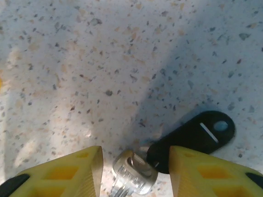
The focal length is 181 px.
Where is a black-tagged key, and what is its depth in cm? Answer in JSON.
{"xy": [194, 138], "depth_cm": 8.9}
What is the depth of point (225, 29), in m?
0.08
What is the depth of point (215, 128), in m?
0.09
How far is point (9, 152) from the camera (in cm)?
11.1
